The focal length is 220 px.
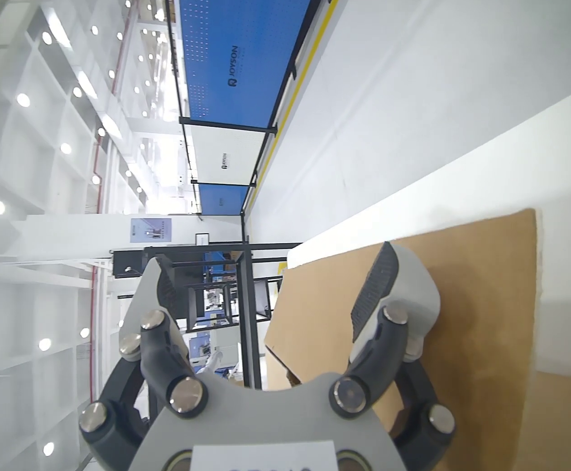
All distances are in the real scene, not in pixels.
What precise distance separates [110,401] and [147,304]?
3.3cm

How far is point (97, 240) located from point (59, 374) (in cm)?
256.4

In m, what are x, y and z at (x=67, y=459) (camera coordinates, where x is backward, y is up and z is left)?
(-3.049, -3.809, 3.710)

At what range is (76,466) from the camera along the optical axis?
315.1 centimetres

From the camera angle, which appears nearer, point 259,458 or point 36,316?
point 259,458

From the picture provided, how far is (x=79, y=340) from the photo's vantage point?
394.3 cm

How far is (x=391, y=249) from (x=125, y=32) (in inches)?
283.22

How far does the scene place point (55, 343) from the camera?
345.8 cm

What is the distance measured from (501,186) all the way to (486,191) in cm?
1.2

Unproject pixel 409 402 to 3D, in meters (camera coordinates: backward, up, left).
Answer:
(-0.073, -0.058, -0.043)

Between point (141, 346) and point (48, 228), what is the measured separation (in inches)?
180.37

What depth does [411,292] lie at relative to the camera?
0.251 feet

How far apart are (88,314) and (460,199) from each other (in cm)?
601.7

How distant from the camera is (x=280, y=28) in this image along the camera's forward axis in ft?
5.601

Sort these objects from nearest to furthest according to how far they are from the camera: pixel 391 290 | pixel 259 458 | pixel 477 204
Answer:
pixel 259 458, pixel 391 290, pixel 477 204

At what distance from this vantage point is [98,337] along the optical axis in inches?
160.18

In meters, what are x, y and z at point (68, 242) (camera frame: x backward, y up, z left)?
(-3.062, -0.120, 3.292)

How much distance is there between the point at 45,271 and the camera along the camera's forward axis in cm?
339.2

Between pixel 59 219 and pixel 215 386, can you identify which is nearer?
pixel 215 386

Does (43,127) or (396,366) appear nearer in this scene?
(396,366)

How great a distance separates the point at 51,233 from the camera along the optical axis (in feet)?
9.834

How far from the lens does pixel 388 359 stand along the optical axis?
0.209 ft

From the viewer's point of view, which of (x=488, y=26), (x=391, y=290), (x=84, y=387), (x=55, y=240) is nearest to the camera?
(x=391, y=290)
